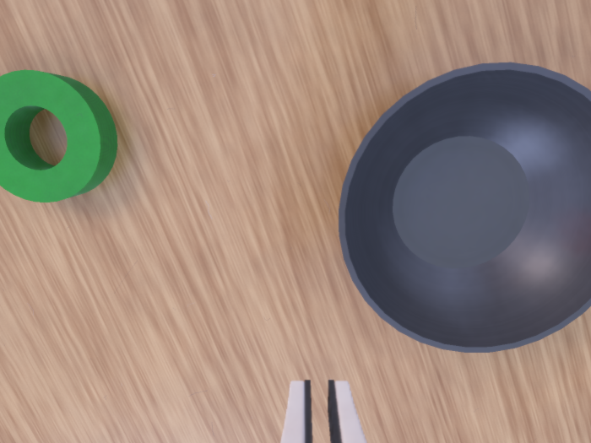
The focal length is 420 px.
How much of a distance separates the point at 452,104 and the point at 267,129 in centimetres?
9.4

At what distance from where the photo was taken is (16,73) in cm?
20.4

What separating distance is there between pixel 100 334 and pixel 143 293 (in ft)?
0.13

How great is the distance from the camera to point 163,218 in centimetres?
23.8

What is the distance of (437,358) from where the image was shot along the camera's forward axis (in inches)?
9.85

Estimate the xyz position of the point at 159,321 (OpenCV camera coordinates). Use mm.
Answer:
(-81, 60, 252)

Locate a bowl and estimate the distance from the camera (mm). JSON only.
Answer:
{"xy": [479, 208], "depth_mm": 225}

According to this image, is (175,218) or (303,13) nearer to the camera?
(303,13)

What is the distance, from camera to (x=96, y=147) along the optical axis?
0.692 ft

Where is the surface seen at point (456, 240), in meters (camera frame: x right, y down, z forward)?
(0.088, 0.011, 0.229)

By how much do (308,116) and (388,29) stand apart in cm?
5.9

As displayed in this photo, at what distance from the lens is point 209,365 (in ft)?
0.84

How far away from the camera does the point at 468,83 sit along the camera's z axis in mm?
185

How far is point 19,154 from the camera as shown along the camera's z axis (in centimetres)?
21.9

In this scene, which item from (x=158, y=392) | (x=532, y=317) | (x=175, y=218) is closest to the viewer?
(x=532, y=317)

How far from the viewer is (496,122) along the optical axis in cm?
20.8

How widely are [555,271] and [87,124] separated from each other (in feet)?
0.81

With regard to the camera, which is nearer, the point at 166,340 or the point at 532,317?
the point at 532,317
